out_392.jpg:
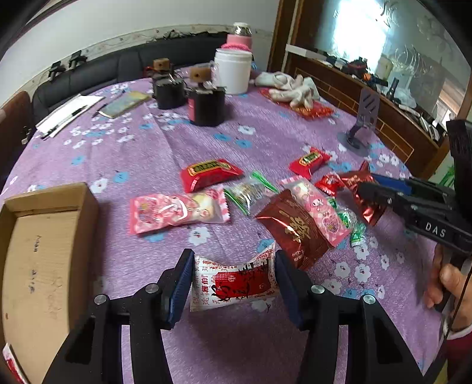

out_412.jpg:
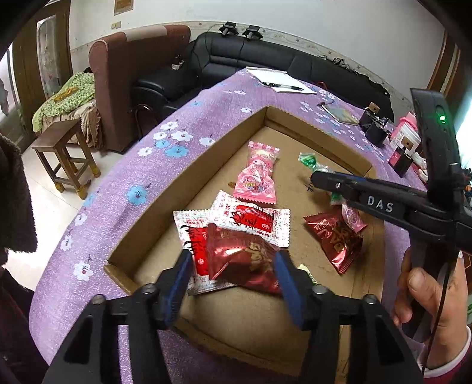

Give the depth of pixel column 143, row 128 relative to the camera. around 1.193 metres
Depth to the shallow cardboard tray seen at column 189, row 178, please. around 0.163 metres
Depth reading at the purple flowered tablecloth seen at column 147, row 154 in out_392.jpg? around 0.219 metres
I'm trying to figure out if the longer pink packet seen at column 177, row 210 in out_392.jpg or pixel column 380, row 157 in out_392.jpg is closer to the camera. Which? the longer pink packet seen at column 177, row 210 in out_392.jpg
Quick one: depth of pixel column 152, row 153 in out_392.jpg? around 0.220 metres
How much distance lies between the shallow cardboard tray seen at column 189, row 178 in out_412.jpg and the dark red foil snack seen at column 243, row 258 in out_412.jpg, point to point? around 0.086 metres
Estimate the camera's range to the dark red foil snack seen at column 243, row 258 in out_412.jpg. around 0.121 metres
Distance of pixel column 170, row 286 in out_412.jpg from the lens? around 0.076 metres
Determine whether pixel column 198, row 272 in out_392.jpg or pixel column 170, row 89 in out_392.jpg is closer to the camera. pixel column 198, row 272 in out_392.jpg
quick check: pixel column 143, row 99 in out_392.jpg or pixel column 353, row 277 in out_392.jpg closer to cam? pixel column 353, row 277 in out_392.jpg
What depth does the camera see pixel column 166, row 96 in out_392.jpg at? around 0.292 metres
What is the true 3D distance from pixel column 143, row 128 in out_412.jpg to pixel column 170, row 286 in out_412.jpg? around 1.403 metres
